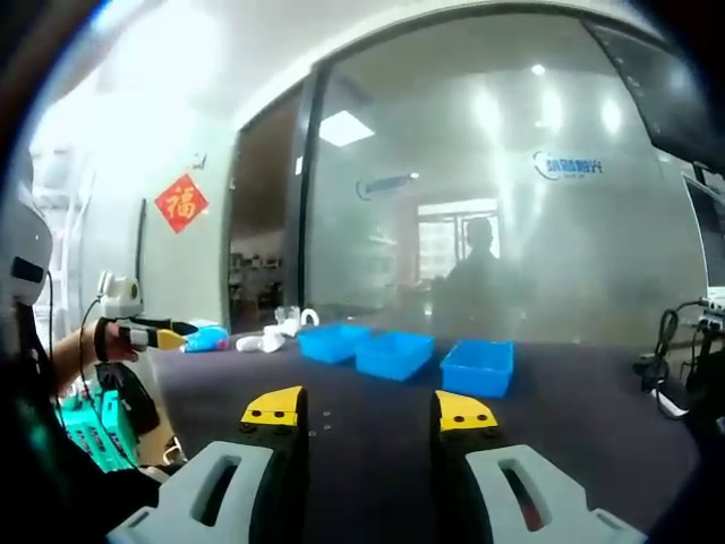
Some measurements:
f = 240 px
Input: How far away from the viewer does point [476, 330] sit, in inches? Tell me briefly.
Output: In this image, the depth of point [476, 330] is roughly 26.3in.
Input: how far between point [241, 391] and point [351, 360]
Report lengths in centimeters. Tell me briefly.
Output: Measured in 3D, the distance from point [241, 391] to point [351, 360] is 26.2cm.
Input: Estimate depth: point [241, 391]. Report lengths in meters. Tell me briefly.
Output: The z-distance from the camera to point [241, 391] is 0.333m.
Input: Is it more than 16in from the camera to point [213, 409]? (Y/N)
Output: N
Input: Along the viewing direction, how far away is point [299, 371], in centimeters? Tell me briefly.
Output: The distance between the lens and point [299, 371] is 45.3cm.
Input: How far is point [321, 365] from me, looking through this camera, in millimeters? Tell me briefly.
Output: From where the picture was taken, point [321, 365] is about 497mm away.
